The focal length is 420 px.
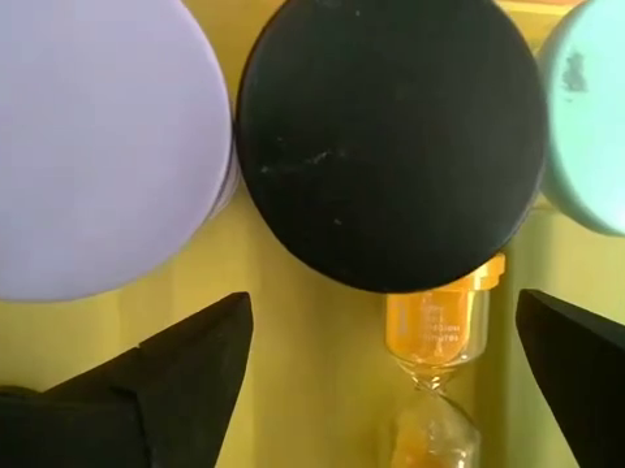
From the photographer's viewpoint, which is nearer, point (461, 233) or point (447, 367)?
point (461, 233)

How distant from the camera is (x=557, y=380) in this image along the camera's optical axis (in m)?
0.084

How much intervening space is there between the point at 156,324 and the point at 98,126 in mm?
116

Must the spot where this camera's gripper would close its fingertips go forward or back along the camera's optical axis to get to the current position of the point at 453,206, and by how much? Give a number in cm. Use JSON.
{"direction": "back", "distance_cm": 5.1}

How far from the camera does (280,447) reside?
0.161m

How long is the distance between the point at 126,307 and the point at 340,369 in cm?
8.0

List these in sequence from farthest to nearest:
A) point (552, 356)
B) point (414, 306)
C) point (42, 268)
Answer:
point (414, 306) > point (552, 356) > point (42, 268)

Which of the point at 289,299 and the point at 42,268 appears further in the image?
the point at 289,299

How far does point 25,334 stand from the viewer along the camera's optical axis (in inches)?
5.73

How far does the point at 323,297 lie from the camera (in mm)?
160

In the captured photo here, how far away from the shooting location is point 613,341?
70 mm

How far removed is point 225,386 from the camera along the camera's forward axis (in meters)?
0.090

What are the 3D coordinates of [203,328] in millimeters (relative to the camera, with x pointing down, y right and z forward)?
(18, -21, 83)

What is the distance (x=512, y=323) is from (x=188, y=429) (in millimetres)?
120

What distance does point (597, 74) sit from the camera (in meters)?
0.061

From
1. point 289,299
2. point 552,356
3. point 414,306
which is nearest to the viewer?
point 552,356

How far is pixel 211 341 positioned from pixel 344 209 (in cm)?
4.3

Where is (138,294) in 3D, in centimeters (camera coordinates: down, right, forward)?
(2.1, -5.9, 15.0)

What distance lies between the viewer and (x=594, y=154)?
0.062 metres

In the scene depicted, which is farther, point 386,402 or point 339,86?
point 386,402

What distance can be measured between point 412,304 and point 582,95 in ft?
0.282

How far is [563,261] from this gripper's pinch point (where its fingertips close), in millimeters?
65

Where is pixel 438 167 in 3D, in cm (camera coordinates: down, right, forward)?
(-0.9, 1.7, 5.6)

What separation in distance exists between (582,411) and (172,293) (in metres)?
0.126

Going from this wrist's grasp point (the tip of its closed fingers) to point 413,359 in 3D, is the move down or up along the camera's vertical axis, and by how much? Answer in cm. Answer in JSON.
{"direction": "down", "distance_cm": 2.4}

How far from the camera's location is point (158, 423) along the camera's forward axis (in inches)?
2.57

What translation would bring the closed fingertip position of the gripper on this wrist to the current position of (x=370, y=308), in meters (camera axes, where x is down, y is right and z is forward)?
(0.011, 0.002, 0.055)
